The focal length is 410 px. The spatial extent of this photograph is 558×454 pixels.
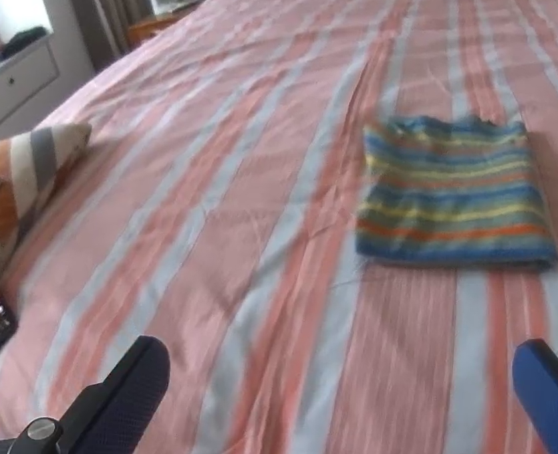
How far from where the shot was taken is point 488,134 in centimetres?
47.3

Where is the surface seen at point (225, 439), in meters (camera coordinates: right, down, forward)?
(-0.045, 0.161, 0.283)

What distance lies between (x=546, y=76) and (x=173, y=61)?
2.677 ft

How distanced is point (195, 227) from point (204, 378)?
0.187m

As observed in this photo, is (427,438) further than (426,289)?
No

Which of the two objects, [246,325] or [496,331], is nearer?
[496,331]

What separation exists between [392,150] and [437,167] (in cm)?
5.6

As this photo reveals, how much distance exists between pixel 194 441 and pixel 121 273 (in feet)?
0.686

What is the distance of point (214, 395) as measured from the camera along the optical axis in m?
0.309

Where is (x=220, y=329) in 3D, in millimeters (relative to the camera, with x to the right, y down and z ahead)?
(-53, 89, 353)

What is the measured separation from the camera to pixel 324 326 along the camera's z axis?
13.05 inches

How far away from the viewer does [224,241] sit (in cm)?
43.4

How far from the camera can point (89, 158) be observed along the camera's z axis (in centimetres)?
65.0

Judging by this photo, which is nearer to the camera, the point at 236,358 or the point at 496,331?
the point at 496,331

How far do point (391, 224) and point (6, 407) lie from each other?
17.23 inches

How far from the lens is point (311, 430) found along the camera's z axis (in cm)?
27.3

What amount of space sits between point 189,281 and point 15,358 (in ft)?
0.747

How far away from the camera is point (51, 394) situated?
0.331 m

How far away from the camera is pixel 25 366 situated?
0.361 m

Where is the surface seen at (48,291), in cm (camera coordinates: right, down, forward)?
(-27.4, 7.5, 42.8)

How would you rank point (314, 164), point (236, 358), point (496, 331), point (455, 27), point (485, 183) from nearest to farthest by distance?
point (496, 331), point (236, 358), point (485, 183), point (314, 164), point (455, 27)

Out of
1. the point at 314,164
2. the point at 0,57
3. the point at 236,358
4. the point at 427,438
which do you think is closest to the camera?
the point at 427,438

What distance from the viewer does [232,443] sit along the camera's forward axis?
0.280m
